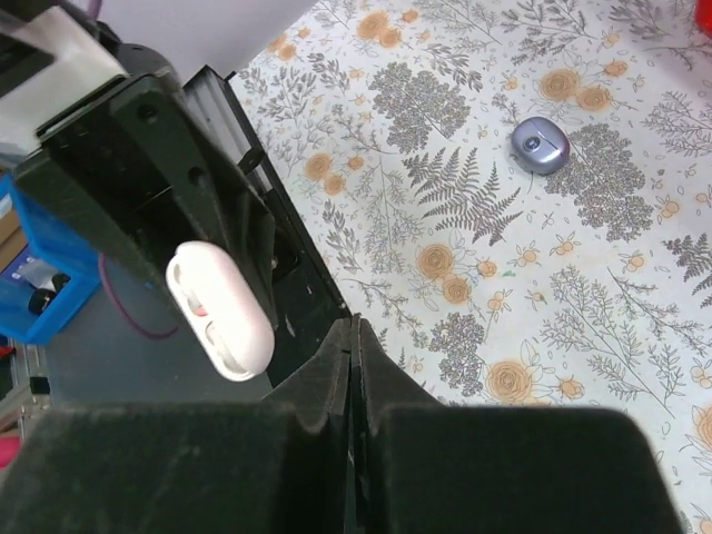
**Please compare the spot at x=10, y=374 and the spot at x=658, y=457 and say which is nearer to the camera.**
The spot at x=658, y=457

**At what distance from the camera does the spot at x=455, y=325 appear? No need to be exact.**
0.46m

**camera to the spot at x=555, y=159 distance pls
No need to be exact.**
0.44m

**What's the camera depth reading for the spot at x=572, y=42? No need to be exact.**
0.48m

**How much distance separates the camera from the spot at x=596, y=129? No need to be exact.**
0.45m

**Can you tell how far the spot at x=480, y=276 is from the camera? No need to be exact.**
0.46m

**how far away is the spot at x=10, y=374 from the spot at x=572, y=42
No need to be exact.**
1.01m

